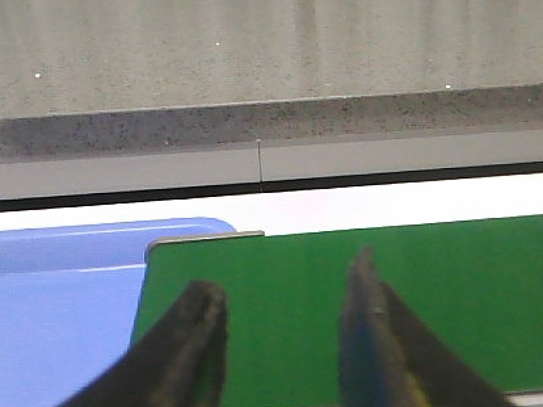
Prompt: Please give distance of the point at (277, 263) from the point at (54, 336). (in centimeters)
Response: 17.3 cm

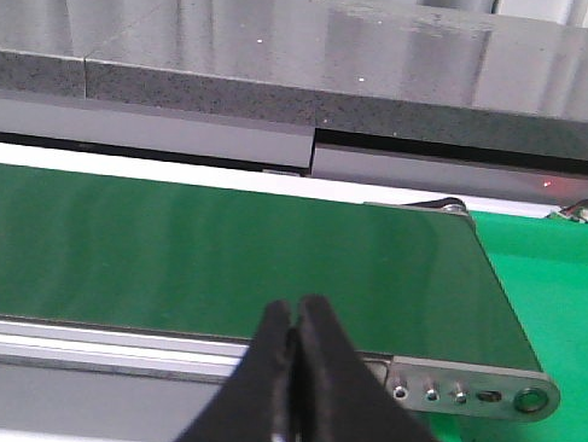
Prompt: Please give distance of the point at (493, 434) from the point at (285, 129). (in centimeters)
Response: 34.1 cm

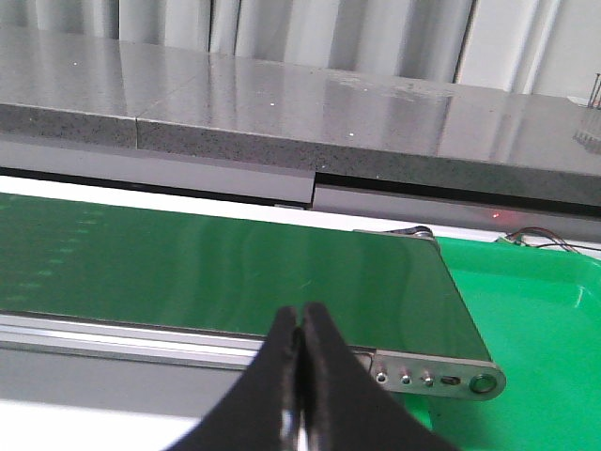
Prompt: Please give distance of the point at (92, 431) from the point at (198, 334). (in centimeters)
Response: 9.4 cm

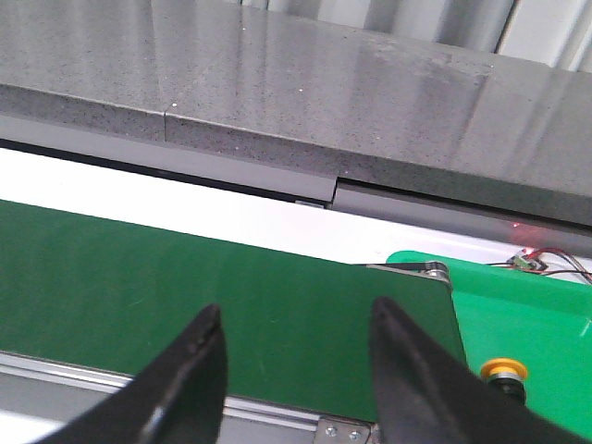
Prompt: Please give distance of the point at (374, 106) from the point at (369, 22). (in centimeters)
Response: 44.9 cm

